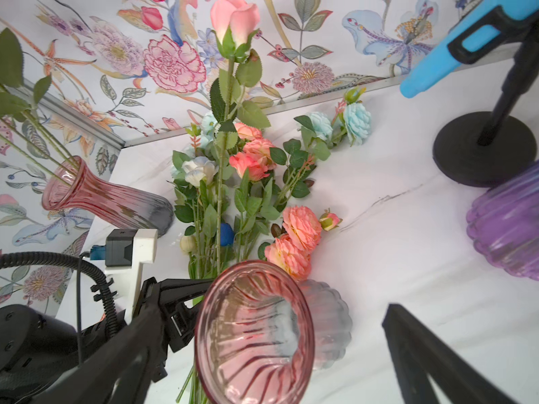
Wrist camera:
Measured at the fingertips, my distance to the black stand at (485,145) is 39.2 centimeters.
